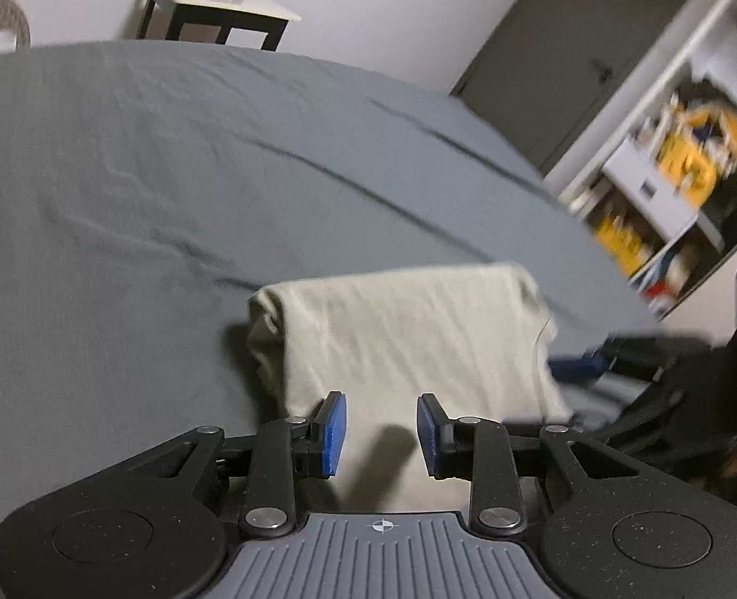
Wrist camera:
Q1. How far back from the lens is the spot at 539,458, in inches?
A1. It's 3.2 in away.

Q2. which one closer to camera, the spot at 59,453 or the spot at 301,202?
A2. The spot at 59,453 is closest.

Q3. What's farther from the viewpoint: the spot at 587,5 or the spot at 80,140?
A3. The spot at 587,5 is the farther one.

Q4. i need the depth for the spot at 675,352
I need it in inches.
A4. That's 7.4 in.

Q5. How far away from the viewer does the spot at 207,267 sit, in inches?
A5. About 7.1 in from the camera.

Q6. Based on this photo, what's the distance between the spot at 59,453 and the spot at 539,458, in inches?
A6. I get 5.7 in.

